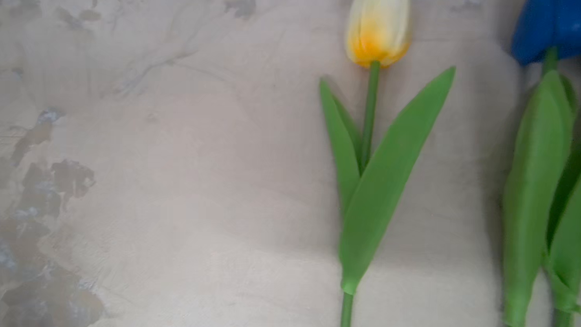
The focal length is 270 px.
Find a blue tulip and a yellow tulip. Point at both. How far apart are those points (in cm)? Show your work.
Blue tulip: pixel (569, 9), depth: about 12.3 cm
Yellow tulip: pixel (377, 35), depth: about 14.3 cm
Gap in the image plane: about 8.0 cm
Depth gap = 14.3 - 12.3 = 2.0 cm
Distance = sqrt(gap in the image plane^2 + depth gap^2) = sqrt(8.0^2 + 2.0^2) = 8.2 cm
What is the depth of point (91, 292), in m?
0.18
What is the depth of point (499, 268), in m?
0.14
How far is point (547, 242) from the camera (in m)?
0.13
